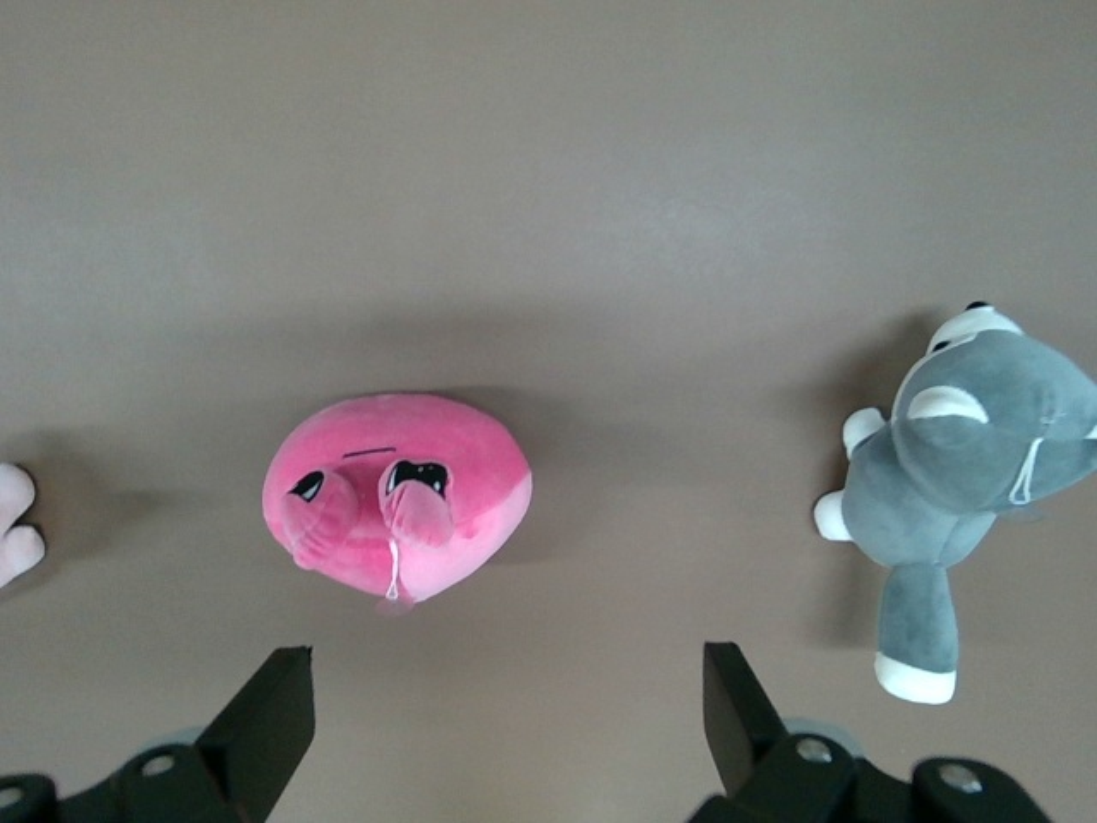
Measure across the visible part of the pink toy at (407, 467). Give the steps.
True size ~ 14.3 cm
Edges: (350, 585), (441, 399)
Size in the image = sqrt((441 - 350)**2 + (585 - 399)**2) = 207 px
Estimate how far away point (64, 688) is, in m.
0.618
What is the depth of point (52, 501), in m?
0.578
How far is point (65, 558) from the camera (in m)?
0.589
